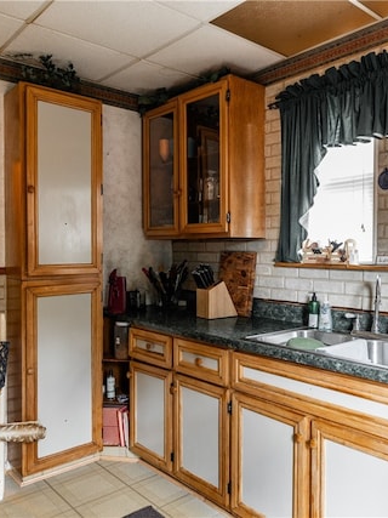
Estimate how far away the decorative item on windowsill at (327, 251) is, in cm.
271.9
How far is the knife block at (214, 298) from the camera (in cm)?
299.8
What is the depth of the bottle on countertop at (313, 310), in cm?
266.6
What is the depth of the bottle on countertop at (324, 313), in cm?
262.5
